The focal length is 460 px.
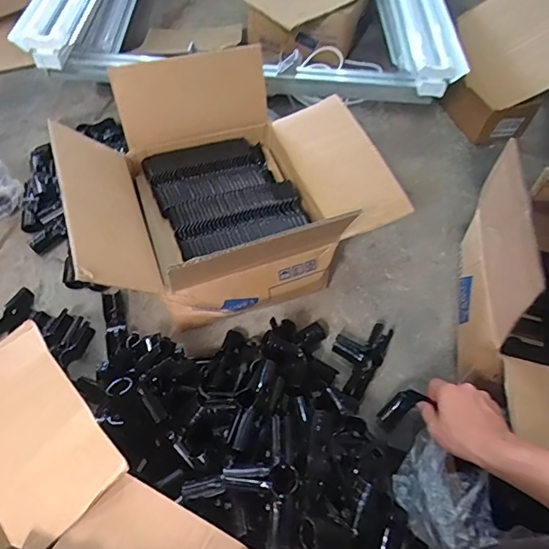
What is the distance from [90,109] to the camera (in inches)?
43.82

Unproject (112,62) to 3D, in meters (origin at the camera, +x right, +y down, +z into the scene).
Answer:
(-0.326, -0.426, 0.926)

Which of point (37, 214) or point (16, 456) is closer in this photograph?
point (16, 456)

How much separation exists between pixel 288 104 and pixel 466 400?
745mm

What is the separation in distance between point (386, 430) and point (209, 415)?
265 mm

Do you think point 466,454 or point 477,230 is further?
point 477,230

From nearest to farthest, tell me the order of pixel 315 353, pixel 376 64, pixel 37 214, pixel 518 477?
pixel 518 477 < pixel 315 353 < pixel 37 214 < pixel 376 64

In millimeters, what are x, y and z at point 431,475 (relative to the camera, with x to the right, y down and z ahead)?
(196, 251, 576)

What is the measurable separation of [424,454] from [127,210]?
1.775ft

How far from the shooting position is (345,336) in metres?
0.767

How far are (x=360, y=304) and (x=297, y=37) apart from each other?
0.699 metres

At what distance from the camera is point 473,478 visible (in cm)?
55.0

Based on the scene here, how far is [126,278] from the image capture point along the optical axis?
0.627 m

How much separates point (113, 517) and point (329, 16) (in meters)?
1.055

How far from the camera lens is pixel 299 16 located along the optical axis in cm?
109.5

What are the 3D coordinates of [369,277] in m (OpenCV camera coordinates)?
(0.174, 0.005, 0.846)

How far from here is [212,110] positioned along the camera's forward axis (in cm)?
82.8

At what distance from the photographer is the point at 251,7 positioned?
1.130 metres

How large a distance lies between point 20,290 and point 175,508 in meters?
0.461

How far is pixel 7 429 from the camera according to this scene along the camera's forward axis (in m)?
0.529

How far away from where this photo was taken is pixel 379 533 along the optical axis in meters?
0.534

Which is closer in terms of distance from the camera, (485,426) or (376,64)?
(485,426)

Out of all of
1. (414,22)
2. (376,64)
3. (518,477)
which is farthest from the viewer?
(376,64)
